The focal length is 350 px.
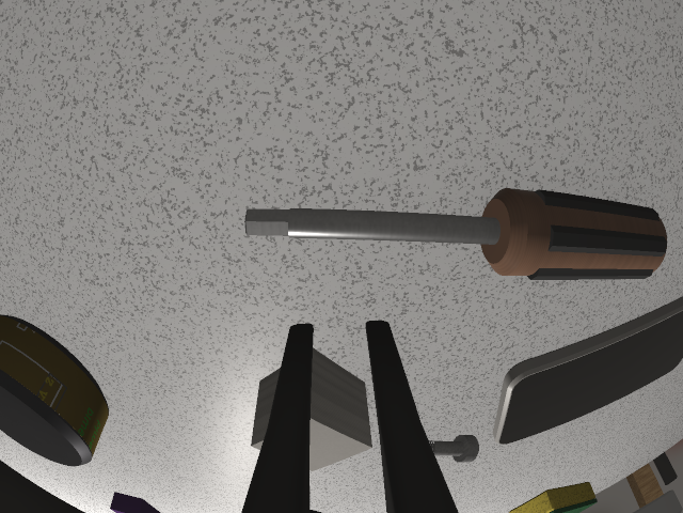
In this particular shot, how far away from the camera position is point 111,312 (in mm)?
108

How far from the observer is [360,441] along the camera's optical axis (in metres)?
0.10

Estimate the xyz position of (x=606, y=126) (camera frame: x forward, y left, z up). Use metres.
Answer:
(0.079, -0.080, 0.039)

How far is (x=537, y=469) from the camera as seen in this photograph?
217 mm

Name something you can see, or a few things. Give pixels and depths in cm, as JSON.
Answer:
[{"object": "screwdriver", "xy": [511, 233], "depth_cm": 7.4}, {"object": "bolt", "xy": [458, 448], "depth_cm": 15.3}, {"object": "cube", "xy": [329, 413], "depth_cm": 10.2}, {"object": "phone", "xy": [588, 374], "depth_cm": 13.1}, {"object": "can", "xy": [47, 395], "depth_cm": 9.6}, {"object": "sponge", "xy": [560, 500], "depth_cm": 25.2}]

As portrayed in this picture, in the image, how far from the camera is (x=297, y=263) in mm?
100

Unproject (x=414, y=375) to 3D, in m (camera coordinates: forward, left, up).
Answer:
(0.130, -0.029, -0.047)

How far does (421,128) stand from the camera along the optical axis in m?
0.08

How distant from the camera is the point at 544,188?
90 millimetres

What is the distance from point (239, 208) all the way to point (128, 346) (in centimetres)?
8.0

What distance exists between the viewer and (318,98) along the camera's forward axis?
0.249 feet

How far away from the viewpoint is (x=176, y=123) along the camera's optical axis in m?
0.08

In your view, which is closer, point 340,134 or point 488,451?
point 340,134

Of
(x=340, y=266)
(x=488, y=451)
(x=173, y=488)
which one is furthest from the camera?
(x=173, y=488)

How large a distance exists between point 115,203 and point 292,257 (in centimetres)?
5.6

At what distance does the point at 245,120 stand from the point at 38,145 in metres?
0.07

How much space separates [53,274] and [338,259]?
0.11 metres

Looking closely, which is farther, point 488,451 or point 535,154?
point 488,451
